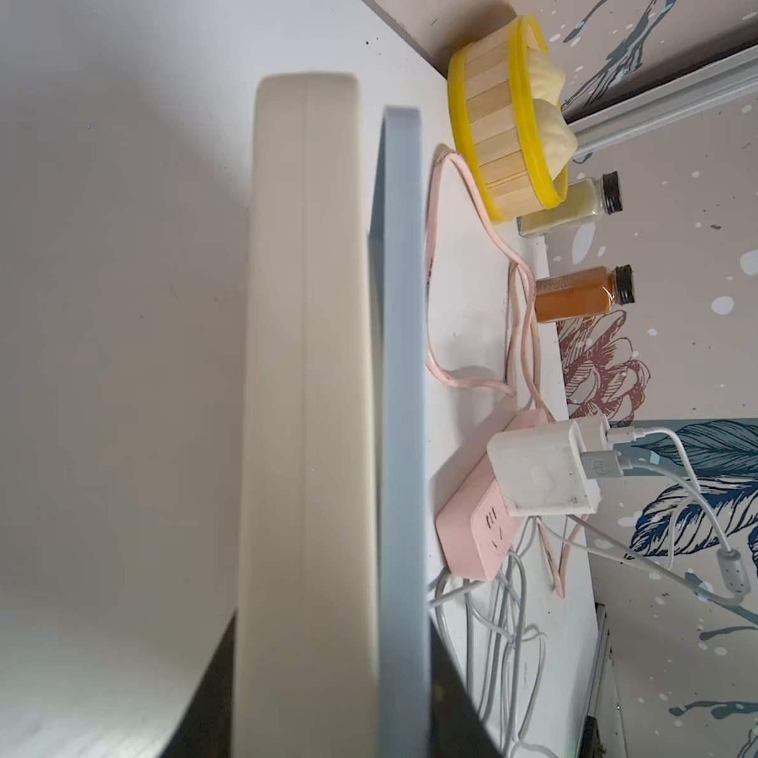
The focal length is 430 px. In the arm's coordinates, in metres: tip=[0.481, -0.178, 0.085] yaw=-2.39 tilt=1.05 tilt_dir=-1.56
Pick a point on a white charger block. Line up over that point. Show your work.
White charger block: pixel (545, 485)
Where the gripper would land: (157, 569)
Gap right in the picture ≈ 0.248 m
Gap up in the picture ≈ 0.020 m
Picture right, in the arm's axes = (cos(yaw), sin(yaw)) = (cos(-2.39), sin(-2.39)) = (-0.731, -0.683)
Picture up, in the arm's axes = (-sin(yaw), cos(yaw)) = (0.683, -0.731)
Move = gap right × picture right + gap up × picture up = 0.248 × (-0.731, -0.683) + 0.020 × (0.683, -0.731) = (-0.168, -0.184) m
New position = tip + move = (0.481, -0.178) + (-0.168, -0.184) = (0.313, -0.362) m
Distance to move = √((-0.168)² + (-0.184)²) = 0.249 m
Lined up already (within 0.02 m)? 0.249 ≥ 0.02, so no
